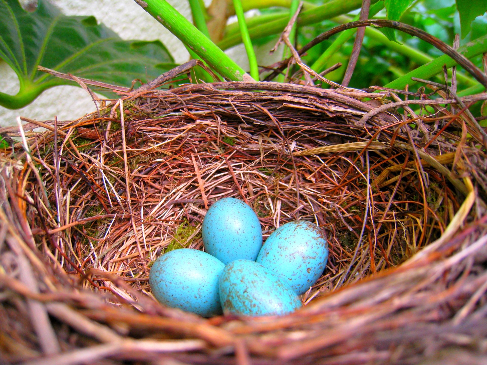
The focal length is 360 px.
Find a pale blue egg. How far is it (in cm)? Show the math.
Location: (255, 291)
Edges: (219, 279), (300, 304)
Apparent size = sqrt((300 - 219)**2 + (304 - 279)**2) = 85 px
Physical size ~ 2.8 cm
Distance = focal length * physical size / apparent size = 360 * 2.8 / 85 = 11.9 cm
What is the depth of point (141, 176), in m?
0.159
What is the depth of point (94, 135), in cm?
15.0
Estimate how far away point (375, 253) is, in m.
0.141
